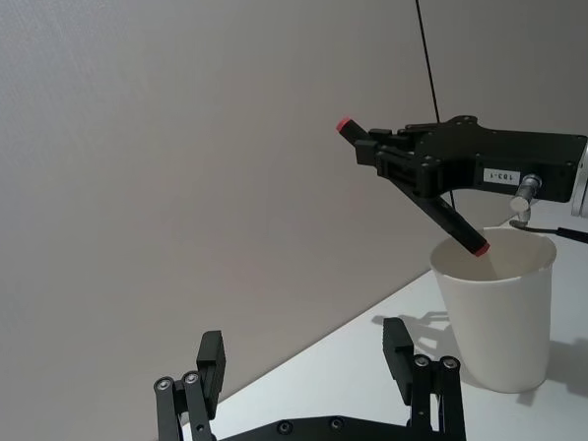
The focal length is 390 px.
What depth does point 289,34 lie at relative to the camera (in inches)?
14.36

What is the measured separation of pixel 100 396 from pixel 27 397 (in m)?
0.053

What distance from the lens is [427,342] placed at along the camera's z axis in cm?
39.1

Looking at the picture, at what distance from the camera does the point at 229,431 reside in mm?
351

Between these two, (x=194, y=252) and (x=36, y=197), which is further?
(x=194, y=252)

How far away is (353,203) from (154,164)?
21.4cm

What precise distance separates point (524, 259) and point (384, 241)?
0.171 metres

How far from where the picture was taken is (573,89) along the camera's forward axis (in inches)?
23.81

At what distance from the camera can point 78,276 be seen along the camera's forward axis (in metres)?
0.306

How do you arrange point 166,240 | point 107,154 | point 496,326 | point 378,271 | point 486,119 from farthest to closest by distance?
1. point 486,119
2. point 378,271
3. point 166,240
4. point 107,154
5. point 496,326

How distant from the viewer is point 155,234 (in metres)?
0.332

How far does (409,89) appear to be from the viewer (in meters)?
0.447

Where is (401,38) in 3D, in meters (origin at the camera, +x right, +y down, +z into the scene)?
(0.121, -0.204, 0.430)

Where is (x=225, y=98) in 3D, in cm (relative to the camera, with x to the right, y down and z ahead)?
(-6.2, -10.9, 34.4)

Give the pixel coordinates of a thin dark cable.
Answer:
[424, 47]

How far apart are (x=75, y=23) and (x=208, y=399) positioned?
28.5cm

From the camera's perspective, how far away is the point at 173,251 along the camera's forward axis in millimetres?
342

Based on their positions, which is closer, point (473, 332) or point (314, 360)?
point (473, 332)
